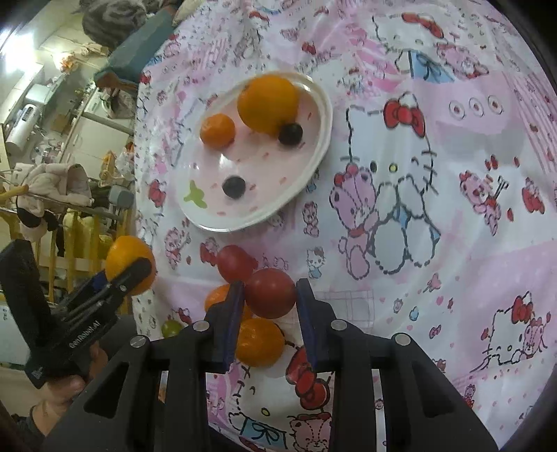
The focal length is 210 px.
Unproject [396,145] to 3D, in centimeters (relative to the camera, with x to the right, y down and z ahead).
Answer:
(9.2, -6.3, 12.8)

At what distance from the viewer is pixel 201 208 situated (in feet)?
0.74

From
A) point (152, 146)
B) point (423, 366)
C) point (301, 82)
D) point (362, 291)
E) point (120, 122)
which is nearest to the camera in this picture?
point (423, 366)

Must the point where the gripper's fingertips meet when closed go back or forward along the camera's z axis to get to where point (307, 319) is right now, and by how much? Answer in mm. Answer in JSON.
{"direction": "back", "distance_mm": 46}

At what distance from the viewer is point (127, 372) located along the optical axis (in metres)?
0.05

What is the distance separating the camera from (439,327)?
0.300 ft

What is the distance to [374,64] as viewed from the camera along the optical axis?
14.0 cm

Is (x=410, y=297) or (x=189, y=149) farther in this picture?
(x=189, y=149)

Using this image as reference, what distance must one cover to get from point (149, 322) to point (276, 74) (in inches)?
14.46

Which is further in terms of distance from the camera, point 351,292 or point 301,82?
point 301,82

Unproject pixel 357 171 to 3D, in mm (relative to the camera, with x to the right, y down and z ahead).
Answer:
(66, -46, 149)

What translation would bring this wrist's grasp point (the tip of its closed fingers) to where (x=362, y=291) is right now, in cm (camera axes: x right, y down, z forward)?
(6.3, 0.5, 0.5)

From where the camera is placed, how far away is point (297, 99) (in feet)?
0.59

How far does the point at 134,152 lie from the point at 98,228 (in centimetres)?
135.4

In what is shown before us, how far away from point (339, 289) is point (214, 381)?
16.3 centimetres

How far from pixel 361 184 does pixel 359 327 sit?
4.07 inches

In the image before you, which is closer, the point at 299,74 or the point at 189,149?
the point at 299,74

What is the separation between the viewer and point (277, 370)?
0.15 meters

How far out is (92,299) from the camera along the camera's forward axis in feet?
0.40

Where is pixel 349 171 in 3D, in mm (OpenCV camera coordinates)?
(61, -46, 152)

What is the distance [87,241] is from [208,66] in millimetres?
1669

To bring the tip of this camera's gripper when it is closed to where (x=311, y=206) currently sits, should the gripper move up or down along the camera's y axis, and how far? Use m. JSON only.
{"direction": "up", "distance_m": 0.057}

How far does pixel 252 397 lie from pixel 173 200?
254mm

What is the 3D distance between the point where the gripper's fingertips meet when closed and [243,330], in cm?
5.8

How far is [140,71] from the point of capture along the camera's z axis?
1.127 feet

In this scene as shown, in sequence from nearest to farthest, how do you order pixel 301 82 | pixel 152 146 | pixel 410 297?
pixel 410 297 < pixel 301 82 < pixel 152 146

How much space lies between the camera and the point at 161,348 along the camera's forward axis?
65mm
